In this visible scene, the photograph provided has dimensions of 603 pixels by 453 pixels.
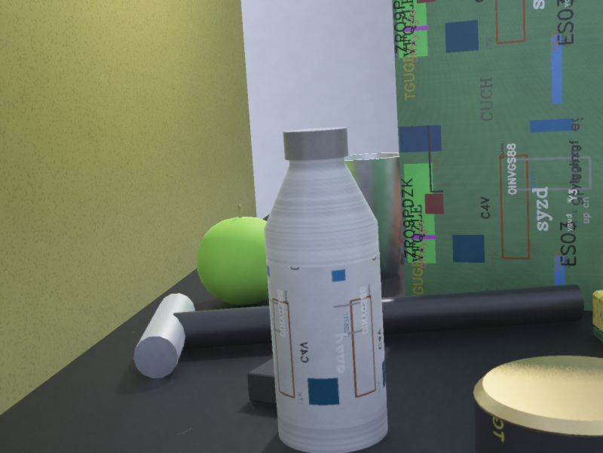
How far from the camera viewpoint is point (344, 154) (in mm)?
367

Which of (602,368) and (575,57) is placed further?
(575,57)

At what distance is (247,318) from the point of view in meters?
0.53

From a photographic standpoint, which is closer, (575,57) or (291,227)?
(291,227)

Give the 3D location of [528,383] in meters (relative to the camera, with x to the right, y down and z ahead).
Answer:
(0.098, 0.068, 0.344)

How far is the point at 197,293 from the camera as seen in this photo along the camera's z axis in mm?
705

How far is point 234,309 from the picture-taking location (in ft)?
1.77

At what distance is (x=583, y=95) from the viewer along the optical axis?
54.8 centimetres

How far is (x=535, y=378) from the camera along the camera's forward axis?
13.78 inches

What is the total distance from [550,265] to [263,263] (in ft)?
0.70

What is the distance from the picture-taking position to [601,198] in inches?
21.82

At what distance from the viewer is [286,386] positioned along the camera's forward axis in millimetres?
374

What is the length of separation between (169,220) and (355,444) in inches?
30.85

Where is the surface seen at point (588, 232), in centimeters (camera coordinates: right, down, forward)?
(20.2, 0.4, 56.1)

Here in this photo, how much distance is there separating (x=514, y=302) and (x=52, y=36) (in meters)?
0.52

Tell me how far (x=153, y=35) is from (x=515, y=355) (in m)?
0.76

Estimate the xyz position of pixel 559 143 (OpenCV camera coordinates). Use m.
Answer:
(0.181, -0.058, 0.559)

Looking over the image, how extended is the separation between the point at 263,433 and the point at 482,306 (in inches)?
7.97

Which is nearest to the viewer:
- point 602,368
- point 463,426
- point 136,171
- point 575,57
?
point 602,368

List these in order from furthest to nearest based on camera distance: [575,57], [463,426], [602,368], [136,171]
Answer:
[136,171]
[575,57]
[463,426]
[602,368]

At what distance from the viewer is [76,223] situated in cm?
83.0

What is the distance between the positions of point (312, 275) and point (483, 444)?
0.334 ft

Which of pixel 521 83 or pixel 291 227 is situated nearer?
pixel 291 227
